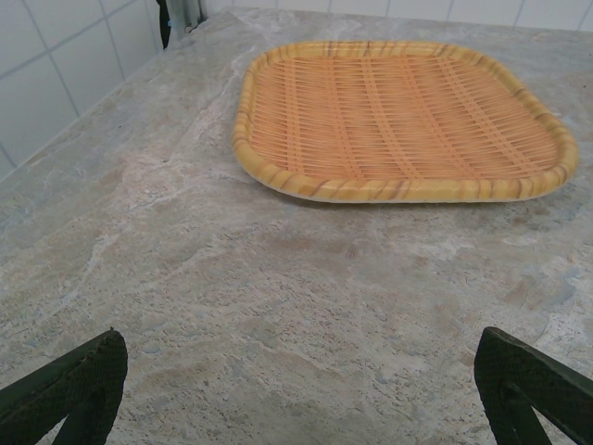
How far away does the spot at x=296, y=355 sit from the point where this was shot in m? 0.144 m
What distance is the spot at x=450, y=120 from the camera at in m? 0.251 m
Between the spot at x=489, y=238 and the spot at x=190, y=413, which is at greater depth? the spot at x=489, y=238
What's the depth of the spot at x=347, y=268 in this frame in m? 0.174 m
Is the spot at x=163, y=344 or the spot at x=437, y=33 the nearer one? the spot at x=163, y=344
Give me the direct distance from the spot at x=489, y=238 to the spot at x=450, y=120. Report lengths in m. 0.103 m
